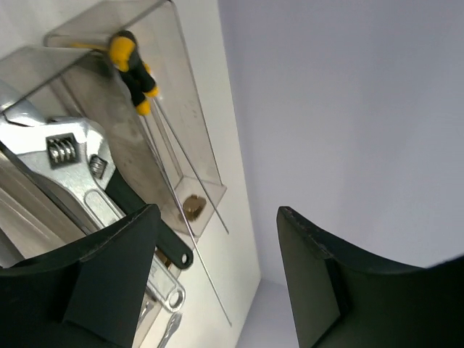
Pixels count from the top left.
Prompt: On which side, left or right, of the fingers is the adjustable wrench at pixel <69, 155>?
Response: Left

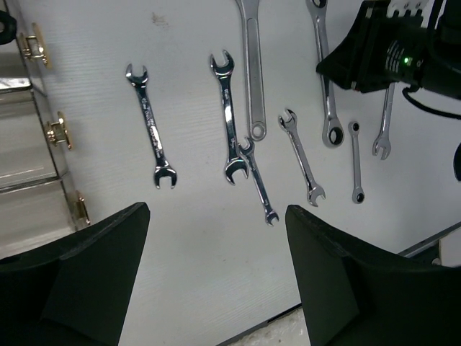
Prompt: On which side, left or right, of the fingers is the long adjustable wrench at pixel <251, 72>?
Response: Right

